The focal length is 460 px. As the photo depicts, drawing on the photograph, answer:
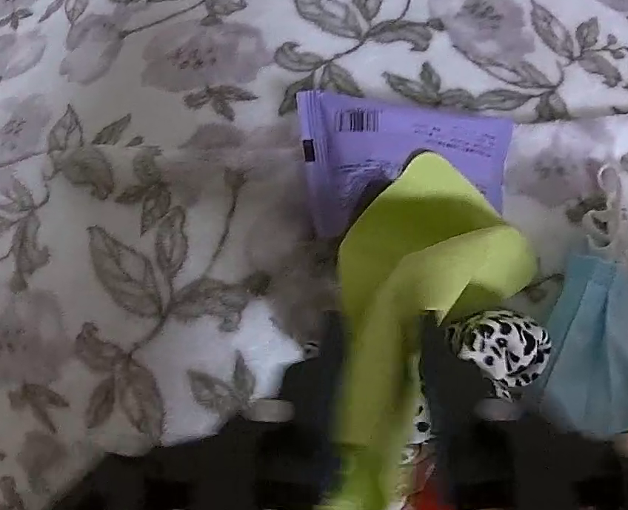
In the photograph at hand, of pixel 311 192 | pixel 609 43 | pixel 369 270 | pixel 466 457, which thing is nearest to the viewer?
pixel 466 457

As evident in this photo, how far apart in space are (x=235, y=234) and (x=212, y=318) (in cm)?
4.1

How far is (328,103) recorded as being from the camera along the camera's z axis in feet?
0.606

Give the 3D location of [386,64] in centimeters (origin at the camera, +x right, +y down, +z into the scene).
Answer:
(3.9, -10.5, 23.5)

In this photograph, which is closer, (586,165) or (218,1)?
(586,165)

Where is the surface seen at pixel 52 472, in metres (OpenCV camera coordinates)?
(-0.136, 0.113, 0.186)

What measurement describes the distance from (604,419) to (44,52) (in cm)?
38.7

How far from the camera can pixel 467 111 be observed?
8.87 inches

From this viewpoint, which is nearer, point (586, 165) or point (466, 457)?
point (466, 457)

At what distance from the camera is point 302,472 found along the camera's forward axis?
0.078 m

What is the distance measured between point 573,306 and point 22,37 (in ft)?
1.267

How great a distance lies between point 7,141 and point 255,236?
178 mm

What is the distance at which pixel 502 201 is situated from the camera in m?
0.212

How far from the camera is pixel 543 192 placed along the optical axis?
0.212m

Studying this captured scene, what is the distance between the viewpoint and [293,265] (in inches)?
8.17

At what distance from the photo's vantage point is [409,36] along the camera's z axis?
23.9 centimetres

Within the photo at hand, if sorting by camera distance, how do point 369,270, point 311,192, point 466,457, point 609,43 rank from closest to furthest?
point 466,457 → point 369,270 → point 311,192 → point 609,43

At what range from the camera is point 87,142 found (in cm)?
23.0

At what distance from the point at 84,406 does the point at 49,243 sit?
0.086m

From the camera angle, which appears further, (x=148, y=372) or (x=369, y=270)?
(x=148, y=372)

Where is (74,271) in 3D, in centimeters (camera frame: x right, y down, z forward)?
(-12.3, 1.1, 21.1)

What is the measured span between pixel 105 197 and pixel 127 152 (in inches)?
1.05

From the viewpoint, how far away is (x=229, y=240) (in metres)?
0.212
